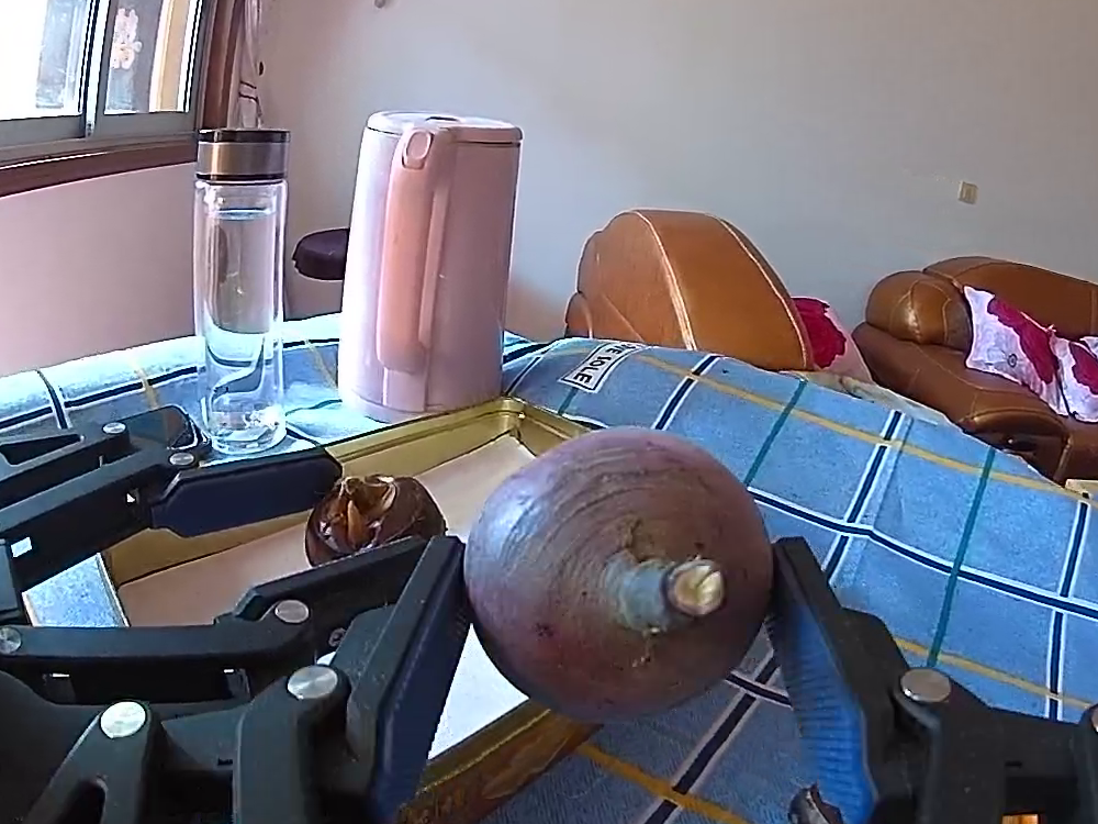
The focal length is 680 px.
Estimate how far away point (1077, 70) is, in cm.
240.2
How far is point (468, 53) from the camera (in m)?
2.26
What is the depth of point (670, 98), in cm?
237.9
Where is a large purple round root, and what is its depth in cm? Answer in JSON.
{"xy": [572, 541], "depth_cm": 9.3}
